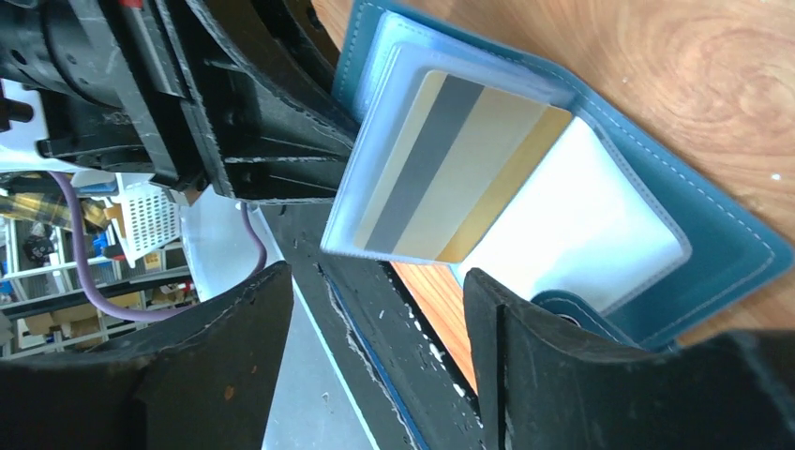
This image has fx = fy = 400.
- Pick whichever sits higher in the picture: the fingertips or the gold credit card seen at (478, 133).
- The gold credit card seen at (478, 133)
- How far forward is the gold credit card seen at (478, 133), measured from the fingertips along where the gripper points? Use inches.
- ~1.2 inches
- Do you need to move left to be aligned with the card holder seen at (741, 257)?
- No
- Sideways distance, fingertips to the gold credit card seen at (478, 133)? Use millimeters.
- 35 millimeters to the right
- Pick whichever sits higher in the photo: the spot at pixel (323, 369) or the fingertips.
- The fingertips
